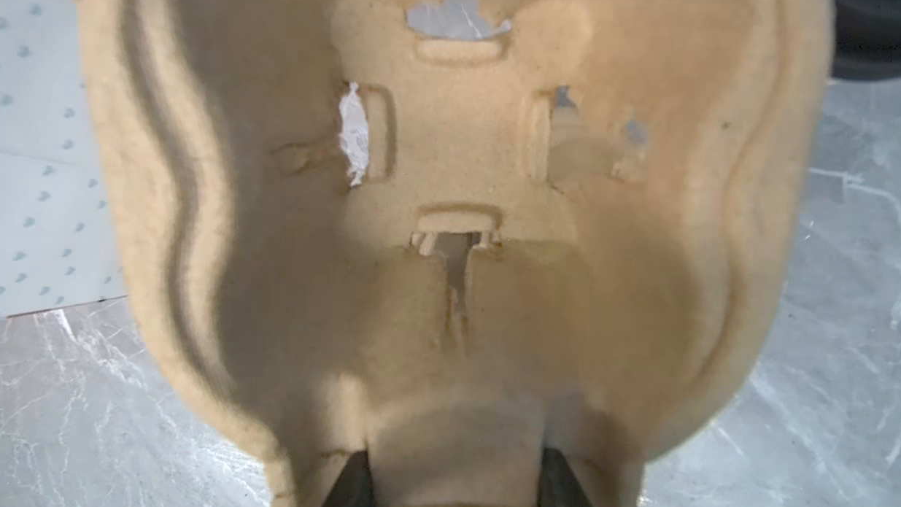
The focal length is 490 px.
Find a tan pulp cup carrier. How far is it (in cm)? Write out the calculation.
Pixel: (664, 5)
Edge pixels: (113, 207), (796, 207)
Apparent size = 796 - 113 = 683 px
Real size ≈ 10.4 cm
Depth = focal length × real size / apparent size = 490 × 10.4 / 683 = 7.5 cm
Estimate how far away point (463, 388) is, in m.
0.095
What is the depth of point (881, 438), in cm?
23.6
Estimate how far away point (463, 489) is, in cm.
9.1
